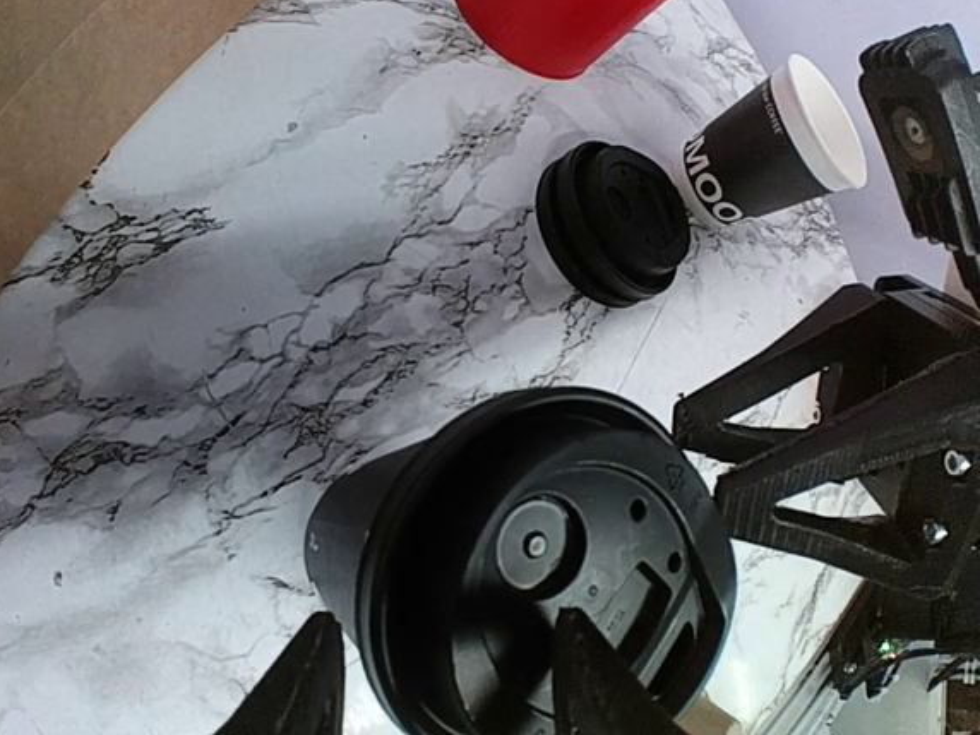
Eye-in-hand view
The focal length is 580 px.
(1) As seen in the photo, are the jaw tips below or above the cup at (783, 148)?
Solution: below
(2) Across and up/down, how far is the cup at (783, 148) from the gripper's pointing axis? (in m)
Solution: 0.19 to the right, 0.07 up
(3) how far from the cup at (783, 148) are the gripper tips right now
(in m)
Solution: 0.31
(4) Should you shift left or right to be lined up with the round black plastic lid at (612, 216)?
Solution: right
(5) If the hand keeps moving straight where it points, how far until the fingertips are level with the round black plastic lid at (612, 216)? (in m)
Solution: 0.20
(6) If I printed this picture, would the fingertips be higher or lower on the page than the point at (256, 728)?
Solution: higher
